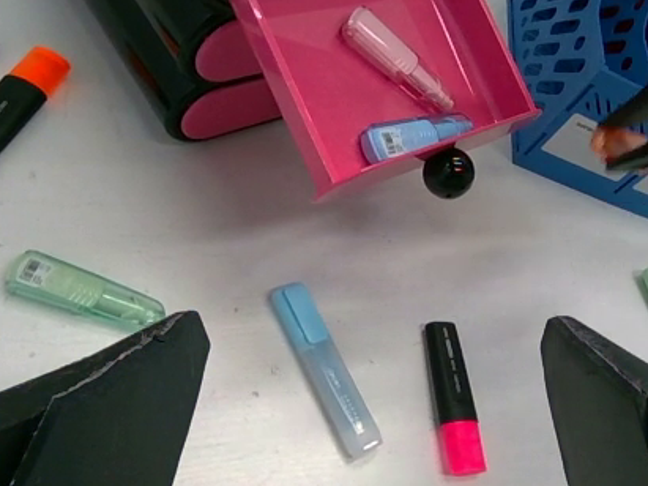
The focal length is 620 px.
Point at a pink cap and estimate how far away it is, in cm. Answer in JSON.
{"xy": [462, 453], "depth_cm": 39.4}
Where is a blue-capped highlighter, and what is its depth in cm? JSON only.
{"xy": [344, 406], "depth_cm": 38.0}
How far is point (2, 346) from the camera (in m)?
0.33
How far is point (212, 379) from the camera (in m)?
0.36
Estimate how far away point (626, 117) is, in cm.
36.7
